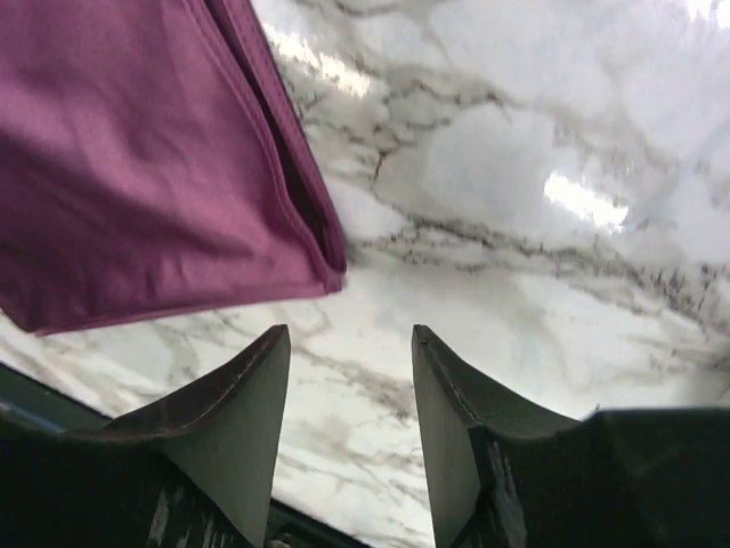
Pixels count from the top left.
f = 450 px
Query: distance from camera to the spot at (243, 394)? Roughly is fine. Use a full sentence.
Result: In this image, the depth of the spot at (243, 394) is roughly 10 cm.
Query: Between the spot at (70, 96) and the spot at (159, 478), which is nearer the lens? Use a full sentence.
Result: Of the spot at (159, 478) and the spot at (70, 96), the lower depth value goes to the spot at (159, 478).
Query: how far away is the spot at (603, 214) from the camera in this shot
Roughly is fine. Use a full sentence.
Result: From where the picture was taken, the spot at (603, 214) is about 15 cm away.
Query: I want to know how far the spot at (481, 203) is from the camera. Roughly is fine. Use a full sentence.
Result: The range from the camera to the spot at (481, 203) is 16 cm.
